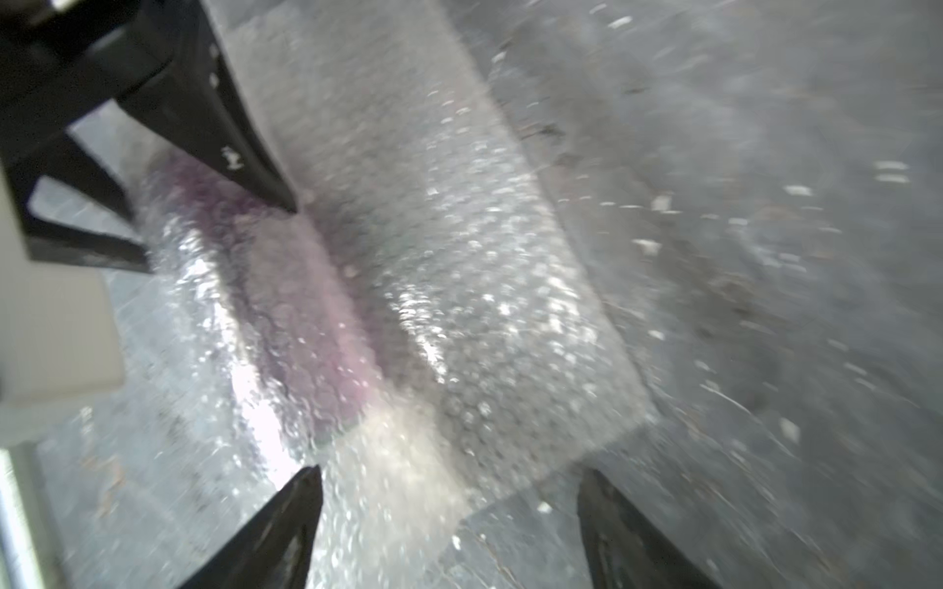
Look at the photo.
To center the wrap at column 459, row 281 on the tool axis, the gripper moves 0.0 inches to the right and 0.4 inches up.
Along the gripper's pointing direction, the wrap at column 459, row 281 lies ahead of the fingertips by 4.3 inches.
